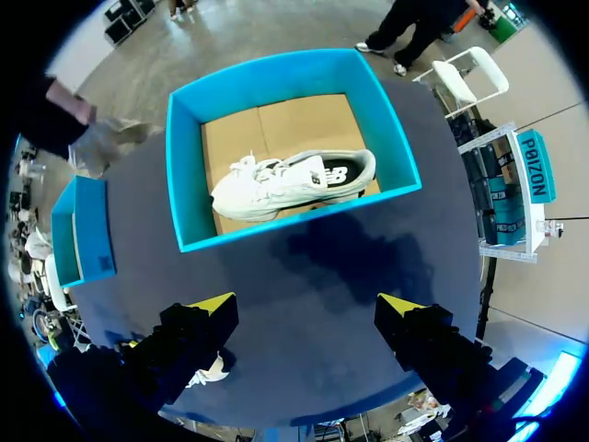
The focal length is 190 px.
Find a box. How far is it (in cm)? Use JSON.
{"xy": [256, 83], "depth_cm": 29.8}
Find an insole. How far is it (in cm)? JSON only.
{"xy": [342, 172], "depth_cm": 33.8}
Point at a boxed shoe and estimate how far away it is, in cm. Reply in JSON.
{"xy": [240, 120], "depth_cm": 37.2}
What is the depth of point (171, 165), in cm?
23.6
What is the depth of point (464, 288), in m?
0.41
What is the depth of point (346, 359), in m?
0.39
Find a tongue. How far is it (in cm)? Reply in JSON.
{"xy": [307, 172], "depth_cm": 28.2}
